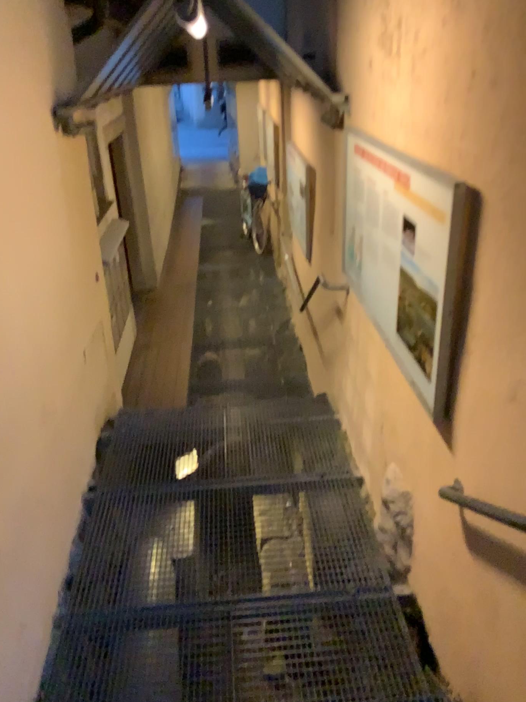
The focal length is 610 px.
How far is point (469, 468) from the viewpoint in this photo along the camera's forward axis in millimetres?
2071

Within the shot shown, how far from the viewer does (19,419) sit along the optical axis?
282 centimetres

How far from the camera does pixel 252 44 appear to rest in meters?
4.08

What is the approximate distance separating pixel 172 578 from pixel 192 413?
5.26ft

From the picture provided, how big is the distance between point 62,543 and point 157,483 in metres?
0.72

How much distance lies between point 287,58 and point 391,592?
11.1 ft

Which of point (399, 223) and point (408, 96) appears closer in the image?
point (408, 96)

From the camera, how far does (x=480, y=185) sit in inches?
72.4

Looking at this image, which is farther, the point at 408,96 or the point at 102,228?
the point at 102,228

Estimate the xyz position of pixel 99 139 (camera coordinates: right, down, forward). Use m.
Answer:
(-1.21, -1.57, 4.47)

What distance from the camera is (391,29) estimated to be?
2.59 meters

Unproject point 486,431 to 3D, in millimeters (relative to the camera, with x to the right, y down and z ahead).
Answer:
(712, 255, 1941)

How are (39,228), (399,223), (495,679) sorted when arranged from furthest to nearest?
1. (39,228)
2. (399,223)
3. (495,679)

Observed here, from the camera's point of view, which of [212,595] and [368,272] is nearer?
[212,595]

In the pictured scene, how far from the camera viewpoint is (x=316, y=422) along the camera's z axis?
4.34 m

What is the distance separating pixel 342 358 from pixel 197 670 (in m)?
2.25

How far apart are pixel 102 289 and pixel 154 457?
1453mm

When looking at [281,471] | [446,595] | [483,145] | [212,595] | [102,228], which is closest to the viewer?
[483,145]

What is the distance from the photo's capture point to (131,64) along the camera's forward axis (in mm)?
3944

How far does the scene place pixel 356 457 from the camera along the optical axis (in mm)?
3952

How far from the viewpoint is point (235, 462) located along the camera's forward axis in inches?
157

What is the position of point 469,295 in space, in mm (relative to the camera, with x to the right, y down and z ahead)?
(672, -181, 1978)

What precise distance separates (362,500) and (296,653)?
1151 millimetres
